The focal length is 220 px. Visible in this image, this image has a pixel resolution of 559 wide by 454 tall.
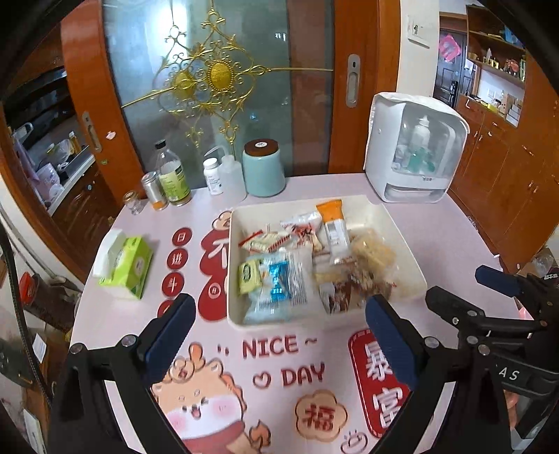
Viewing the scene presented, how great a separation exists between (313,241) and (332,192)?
238 mm

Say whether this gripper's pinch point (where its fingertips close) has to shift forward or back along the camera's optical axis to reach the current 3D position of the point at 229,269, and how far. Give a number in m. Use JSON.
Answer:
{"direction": "forward", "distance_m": 0.195}

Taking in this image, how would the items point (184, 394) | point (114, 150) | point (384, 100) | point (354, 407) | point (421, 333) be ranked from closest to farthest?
1. point (354, 407)
2. point (184, 394)
3. point (421, 333)
4. point (384, 100)
5. point (114, 150)

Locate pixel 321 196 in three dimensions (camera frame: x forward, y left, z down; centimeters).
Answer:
(57.4, -11.8, -11.0)

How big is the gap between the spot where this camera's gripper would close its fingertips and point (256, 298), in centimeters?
21.5

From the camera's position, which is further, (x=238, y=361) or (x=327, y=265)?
(x=327, y=265)

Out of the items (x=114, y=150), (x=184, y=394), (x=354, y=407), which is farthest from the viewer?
(x=114, y=150)

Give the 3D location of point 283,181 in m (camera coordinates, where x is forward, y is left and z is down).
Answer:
(0.580, -0.016, -0.152)

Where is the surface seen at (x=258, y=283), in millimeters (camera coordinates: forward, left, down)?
(337, 31, 74)

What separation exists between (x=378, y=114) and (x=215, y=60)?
1.423 ft

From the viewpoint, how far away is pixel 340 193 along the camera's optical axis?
0.579 metres

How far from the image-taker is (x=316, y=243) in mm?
404

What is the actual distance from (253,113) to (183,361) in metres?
0.604

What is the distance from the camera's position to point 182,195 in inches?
21.96

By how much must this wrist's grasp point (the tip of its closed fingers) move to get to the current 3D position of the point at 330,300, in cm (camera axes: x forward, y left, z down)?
(19.5, -8.4, 6.7)

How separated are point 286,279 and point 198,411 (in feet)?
0.891

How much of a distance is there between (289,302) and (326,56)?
590 mm

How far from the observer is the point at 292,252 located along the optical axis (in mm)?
381

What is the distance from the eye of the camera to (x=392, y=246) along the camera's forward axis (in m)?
0.383

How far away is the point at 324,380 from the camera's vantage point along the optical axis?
27.9 centimetres

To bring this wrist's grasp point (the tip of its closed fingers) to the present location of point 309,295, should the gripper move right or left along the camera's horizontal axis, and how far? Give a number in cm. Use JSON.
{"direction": "right", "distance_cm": 4.8}

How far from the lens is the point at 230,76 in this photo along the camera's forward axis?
0.422m

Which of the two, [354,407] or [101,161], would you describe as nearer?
[354,407]

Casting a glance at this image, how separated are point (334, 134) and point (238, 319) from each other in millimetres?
554

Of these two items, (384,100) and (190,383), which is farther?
(384,100)

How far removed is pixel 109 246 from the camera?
1.139 ft

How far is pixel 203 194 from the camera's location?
0.609m
